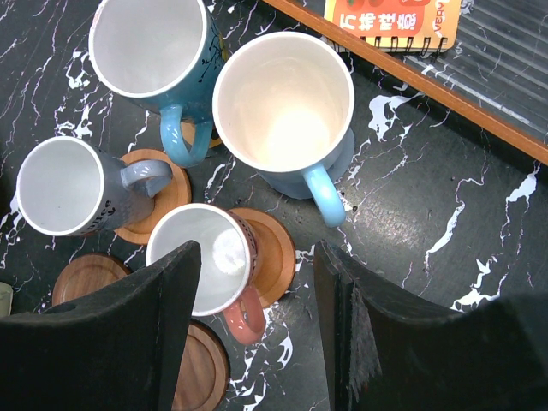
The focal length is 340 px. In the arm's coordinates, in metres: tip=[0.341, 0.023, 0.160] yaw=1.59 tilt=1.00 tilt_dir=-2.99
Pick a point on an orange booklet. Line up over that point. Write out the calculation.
Orange booklet: at (390, 25)
Spot straight below the gripper: (293, 246)
Gap right in the image ≈ 0.083 m
Gap up in the image ≈ 0.179 m
Image right, in the arm's axes = (cos(yaw), sin(yaw)) = (cos(1.59), sin(1.59)) = (-0.019, 1.000)
Image up, in the arm's axes = (-sin(yaw), cos(yaw)) = (-1.000, -0.019)
Move = gap right · image right + gap up · image up = 0.083 · (-0.019, 1.000) + 0.179 · (-1.000, -0.019) = (-0.181, 0.080) m
Goal = tip + move = (0.341, 0.023) + (-0.181, 0.080) = (0.160, 0.103) m
Length of the move = √((-0.181)² + 0.080²) = 0.198 m
Lined up already (within 0.02 m)? 0.198 ≥ 0.02, so no
